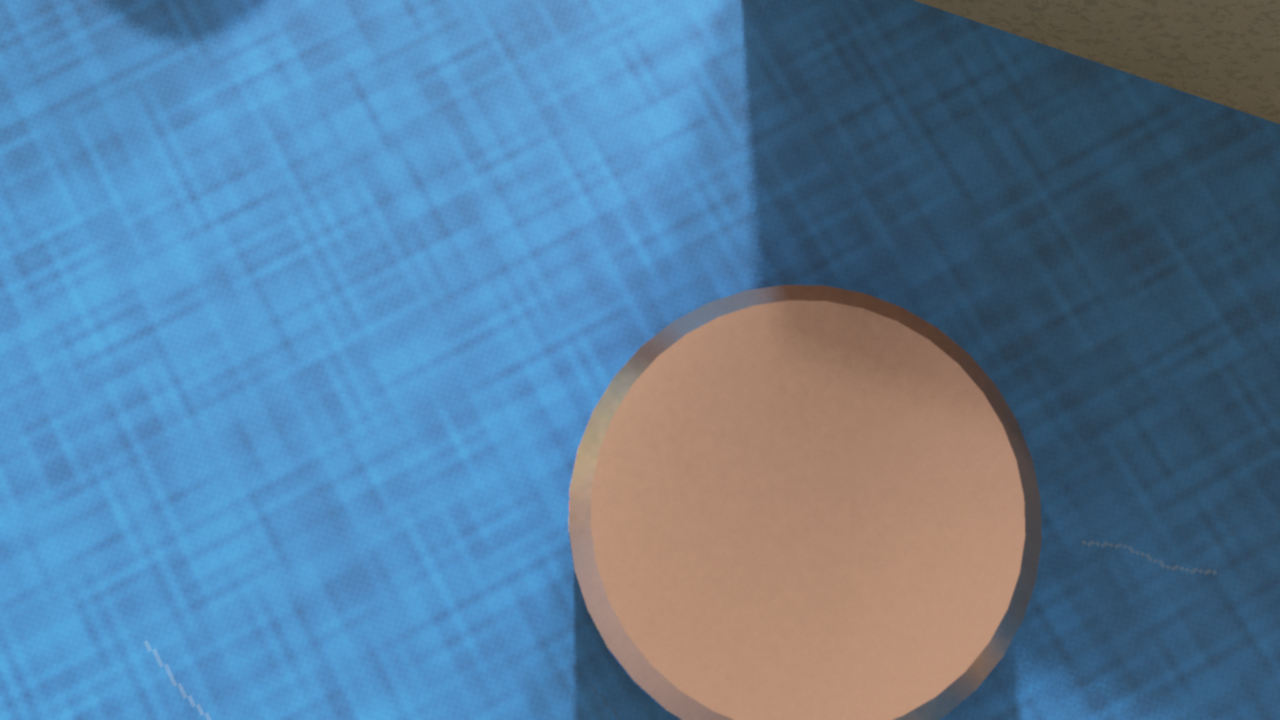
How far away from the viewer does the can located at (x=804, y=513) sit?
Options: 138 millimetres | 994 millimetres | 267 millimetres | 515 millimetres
267 millimetres
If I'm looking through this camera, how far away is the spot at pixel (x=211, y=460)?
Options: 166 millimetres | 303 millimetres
303 millimetres
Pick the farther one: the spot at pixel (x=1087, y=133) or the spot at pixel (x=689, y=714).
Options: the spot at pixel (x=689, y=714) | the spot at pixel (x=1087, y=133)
the spot at pixel (x=1087, y=133)
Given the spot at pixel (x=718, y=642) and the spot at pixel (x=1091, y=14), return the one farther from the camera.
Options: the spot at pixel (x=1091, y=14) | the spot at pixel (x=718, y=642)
the spot at pixel (x=1091, y=14)
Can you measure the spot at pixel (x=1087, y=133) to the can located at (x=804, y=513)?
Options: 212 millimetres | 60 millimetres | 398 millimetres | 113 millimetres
113 millimetres
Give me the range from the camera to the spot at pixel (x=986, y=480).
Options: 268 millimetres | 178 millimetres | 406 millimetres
268 millimetres
